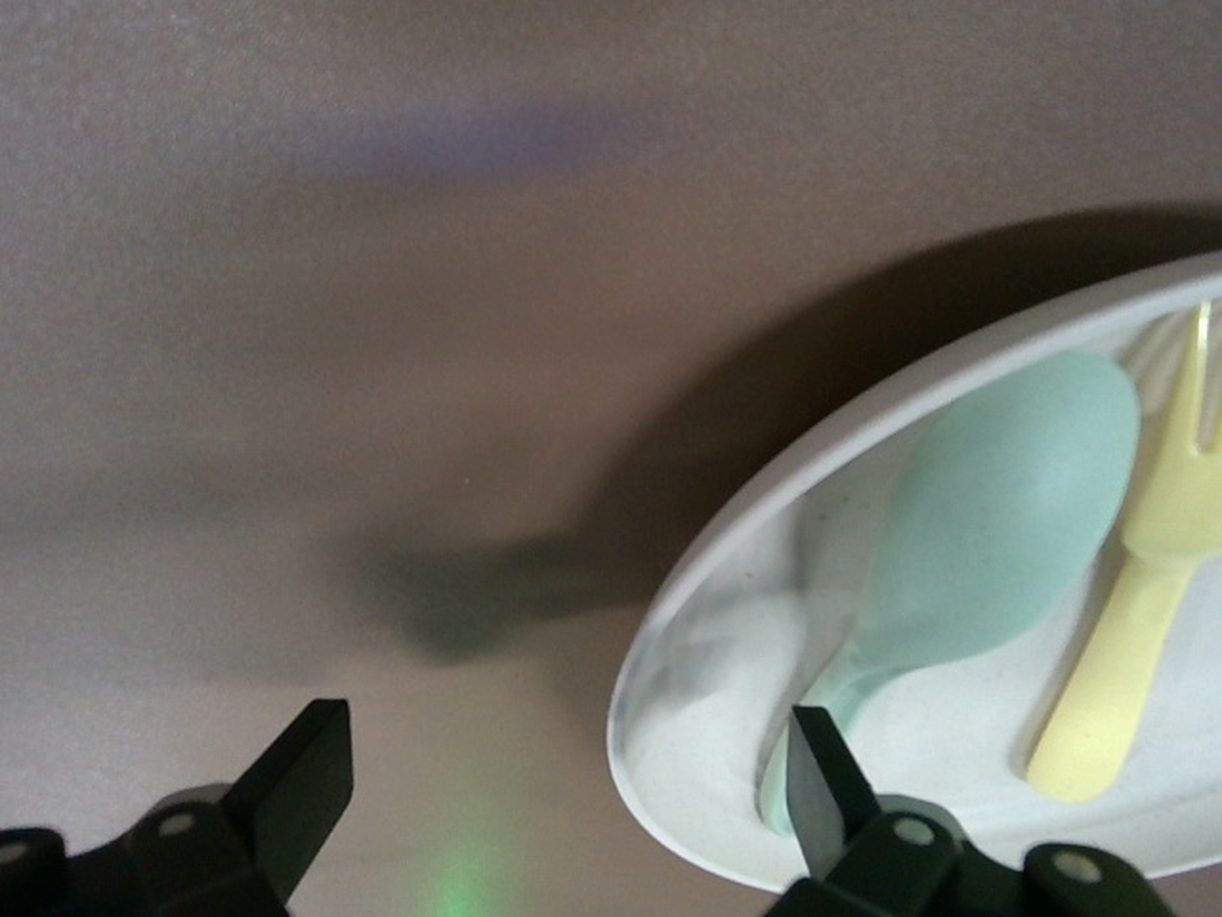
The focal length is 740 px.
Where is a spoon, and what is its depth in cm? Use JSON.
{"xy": [1007, 495], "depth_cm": 11.4}
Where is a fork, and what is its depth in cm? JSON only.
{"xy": [1173, 526], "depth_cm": 12.8}
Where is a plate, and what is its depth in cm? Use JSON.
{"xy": [753, 610], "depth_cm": 15.2}
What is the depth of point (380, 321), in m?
0.113
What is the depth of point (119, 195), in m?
0.099
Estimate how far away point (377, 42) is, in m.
0.089
